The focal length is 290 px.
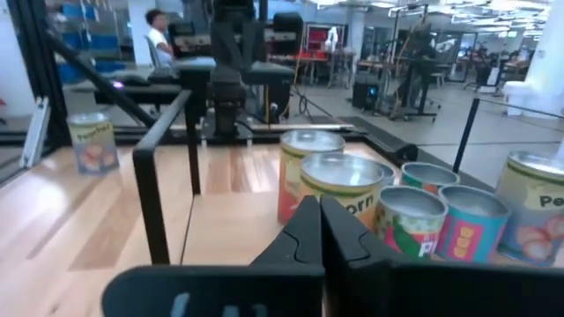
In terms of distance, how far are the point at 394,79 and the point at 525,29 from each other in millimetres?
1872

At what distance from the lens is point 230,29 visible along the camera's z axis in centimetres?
38.3

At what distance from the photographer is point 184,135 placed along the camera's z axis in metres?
0.71

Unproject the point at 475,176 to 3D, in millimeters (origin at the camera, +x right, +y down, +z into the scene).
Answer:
(1817, 159, 2745)

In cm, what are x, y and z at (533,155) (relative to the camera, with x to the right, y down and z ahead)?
(25.7, -0.5, 29.6)

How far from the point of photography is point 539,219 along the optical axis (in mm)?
265

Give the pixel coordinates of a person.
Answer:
(159, 35)

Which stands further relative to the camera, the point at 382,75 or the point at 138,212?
the point at 382,75

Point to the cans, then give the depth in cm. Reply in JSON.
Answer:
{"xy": [339, 190], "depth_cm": 21.4}

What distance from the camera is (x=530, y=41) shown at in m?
3.92

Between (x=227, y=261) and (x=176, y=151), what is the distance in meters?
0.45

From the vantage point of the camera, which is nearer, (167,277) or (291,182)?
(167,277)

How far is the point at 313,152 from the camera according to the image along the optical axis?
279 millimetres

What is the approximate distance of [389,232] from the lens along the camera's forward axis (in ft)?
0.88

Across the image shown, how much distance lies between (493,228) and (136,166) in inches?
11.79

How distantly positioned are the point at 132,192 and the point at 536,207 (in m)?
0.53

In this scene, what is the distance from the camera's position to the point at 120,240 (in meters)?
0.36

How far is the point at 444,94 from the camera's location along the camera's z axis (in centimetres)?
452.6

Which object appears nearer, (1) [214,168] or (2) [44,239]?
(2) [44,239]
